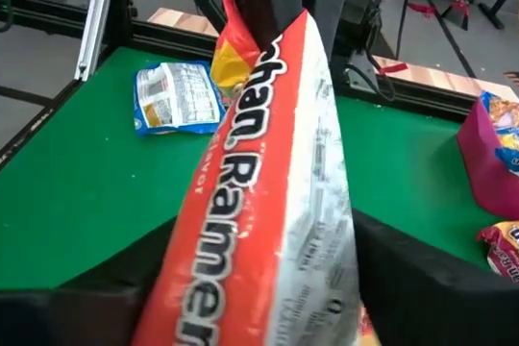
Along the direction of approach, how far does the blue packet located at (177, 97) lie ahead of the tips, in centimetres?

32.3 cm

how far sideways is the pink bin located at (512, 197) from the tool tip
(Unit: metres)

right: 0.304 m

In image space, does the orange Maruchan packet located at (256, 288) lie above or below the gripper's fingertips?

below

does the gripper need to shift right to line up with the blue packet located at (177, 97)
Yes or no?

no

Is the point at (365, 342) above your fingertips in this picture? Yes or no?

no

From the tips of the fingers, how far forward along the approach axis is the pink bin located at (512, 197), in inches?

9.3 in

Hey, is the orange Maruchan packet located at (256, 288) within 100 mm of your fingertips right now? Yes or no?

yes

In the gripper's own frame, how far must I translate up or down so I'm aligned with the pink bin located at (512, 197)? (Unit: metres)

down: 0.103 m

